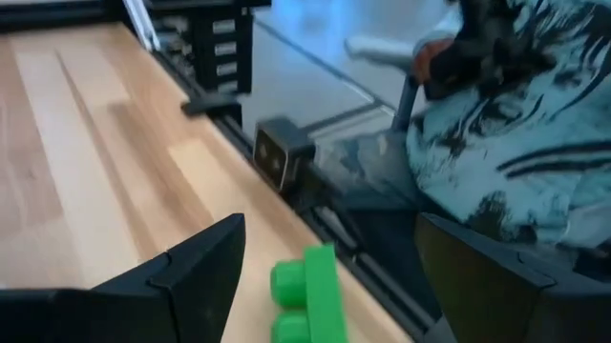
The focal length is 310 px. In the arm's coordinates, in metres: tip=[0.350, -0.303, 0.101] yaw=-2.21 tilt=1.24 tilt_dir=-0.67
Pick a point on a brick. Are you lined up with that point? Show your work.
Brick: pixel (307, 295)
Where the gripper would land, going straight down: (316, 319)
Offset right in the picture: about -0.004 m
Offset up in the picture: about 0.012 m
Picture right, in the arm's axes = (cos(yaw), sin(yaw)) = (cos(-2.21), sin(-2.21)) = (-0.597, -0.803)
Picture up, in the arm's axes = (-sin(yaw), cos(yaw)) = (0.803, -0.597)
Move = offset right * picture right + offset up * picture up = -0.004 * (-0.597, -0.803) + 0.012 * (0.803, -0.597) = (0.012, -0.004) m
Target = tip + move = (0.350, -0.303) + (0.012, -0.004) = (0.362, -0.307) m
Distance to move = sqrt(0.012^2 + (-0.004)^2) = 0.013 m
Lined up (within 0.02 m)? 0.013 < 0.02, so yes
